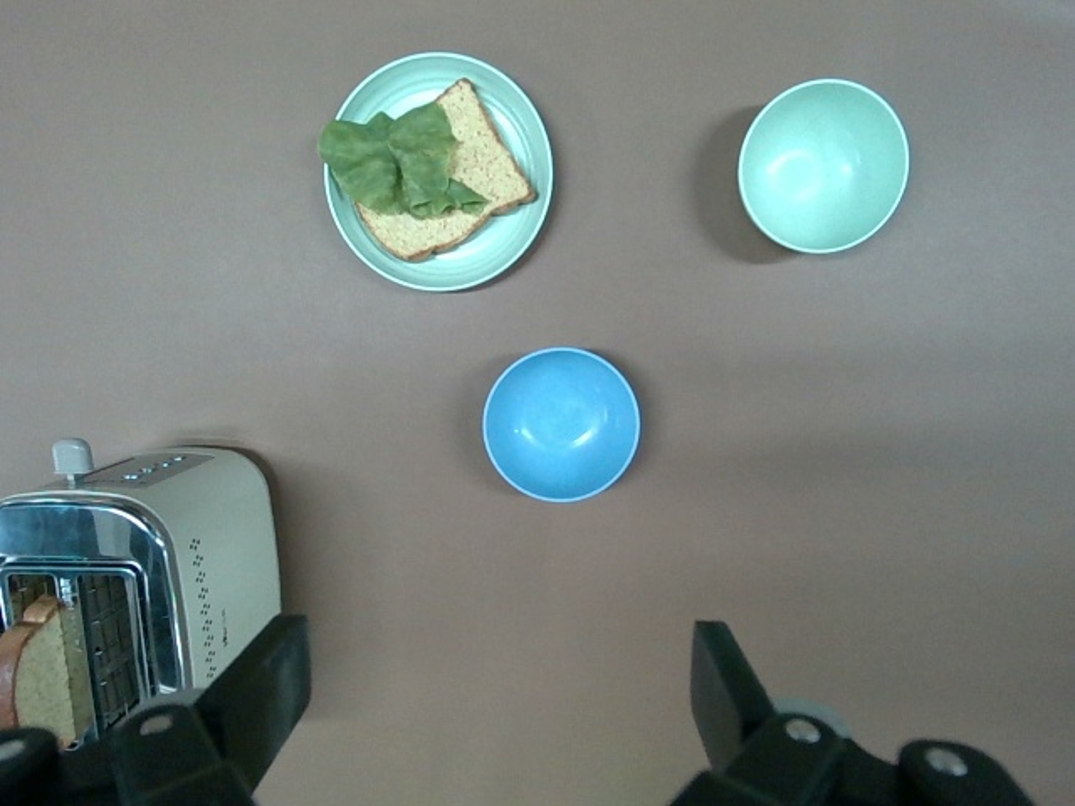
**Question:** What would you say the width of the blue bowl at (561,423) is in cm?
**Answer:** 13.8 centimeters.

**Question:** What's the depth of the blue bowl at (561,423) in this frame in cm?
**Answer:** 60.9 centimeters.

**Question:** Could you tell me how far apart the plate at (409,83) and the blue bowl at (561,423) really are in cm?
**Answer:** 33.2 centimeters.

